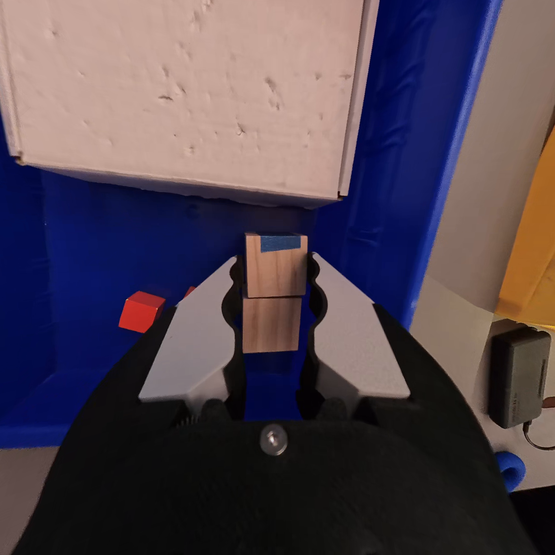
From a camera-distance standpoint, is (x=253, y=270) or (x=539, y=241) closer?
(x=253, y=270)

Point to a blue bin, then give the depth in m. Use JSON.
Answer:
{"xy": [90, 240], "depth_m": 0.159}

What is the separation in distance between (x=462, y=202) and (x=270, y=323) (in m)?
0.199

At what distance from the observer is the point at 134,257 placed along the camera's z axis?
166mm

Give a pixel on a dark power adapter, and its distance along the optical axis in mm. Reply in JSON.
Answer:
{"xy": [519, 376], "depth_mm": 282}

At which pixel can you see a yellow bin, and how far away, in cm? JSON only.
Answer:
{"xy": [532, 246], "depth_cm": 22.6}

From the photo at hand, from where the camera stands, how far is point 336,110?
117 millimetres

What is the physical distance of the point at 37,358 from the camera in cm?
15.9

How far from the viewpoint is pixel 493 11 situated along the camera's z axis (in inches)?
2.93

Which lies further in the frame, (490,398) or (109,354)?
(490,398)

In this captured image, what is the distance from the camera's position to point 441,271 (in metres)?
0.217

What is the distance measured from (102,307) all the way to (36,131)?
4.50 inches

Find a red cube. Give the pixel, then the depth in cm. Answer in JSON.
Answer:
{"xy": [141, 311], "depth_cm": 15.7}

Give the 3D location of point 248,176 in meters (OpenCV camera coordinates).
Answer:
(-0.015, -0.051, 0.117)

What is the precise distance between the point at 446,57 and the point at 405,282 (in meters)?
0.086

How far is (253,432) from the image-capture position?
0.168 feet

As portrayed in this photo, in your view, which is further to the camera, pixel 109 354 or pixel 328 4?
pixel 109 354

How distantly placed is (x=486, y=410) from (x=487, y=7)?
1.385ft

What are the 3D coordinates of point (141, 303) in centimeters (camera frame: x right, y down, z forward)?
(-9.1, 1.8, 15.6)

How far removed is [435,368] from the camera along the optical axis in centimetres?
6.9

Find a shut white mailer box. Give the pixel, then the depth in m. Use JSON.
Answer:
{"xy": [185, 90], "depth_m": 0.104}

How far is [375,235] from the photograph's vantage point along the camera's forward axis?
0.386ft
